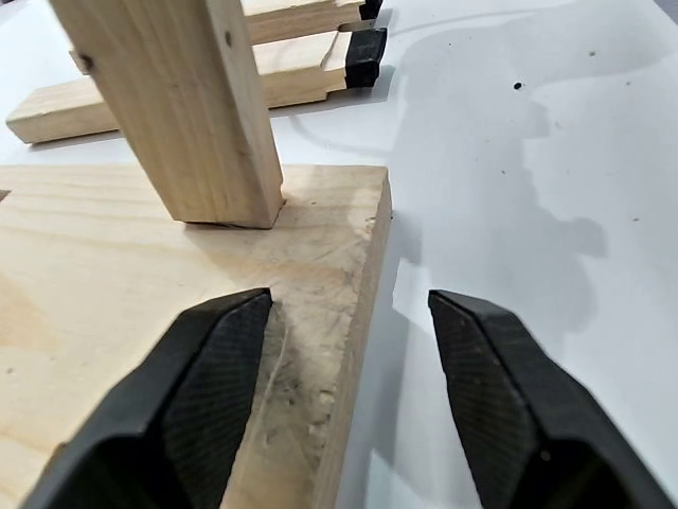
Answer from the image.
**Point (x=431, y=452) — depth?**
around 9.1 centimetres

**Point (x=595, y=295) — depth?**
around 10.6 centimetres

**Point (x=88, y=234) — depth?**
around 13.4 centimetres

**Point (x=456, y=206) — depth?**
around 13.7 centimetres

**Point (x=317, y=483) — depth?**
around 7.3 centimetres

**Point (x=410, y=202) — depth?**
around 14.4 centimetres

